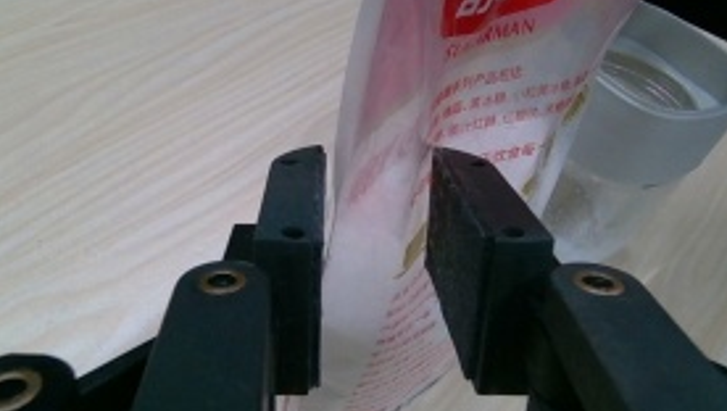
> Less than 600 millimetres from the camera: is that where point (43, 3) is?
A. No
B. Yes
B
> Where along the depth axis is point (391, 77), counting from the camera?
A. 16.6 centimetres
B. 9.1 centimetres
B
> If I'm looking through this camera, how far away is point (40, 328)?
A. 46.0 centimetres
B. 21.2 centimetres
B
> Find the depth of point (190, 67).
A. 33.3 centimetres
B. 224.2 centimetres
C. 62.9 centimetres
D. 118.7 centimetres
A
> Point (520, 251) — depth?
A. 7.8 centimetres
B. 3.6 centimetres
A
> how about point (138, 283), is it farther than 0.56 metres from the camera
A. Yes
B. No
B
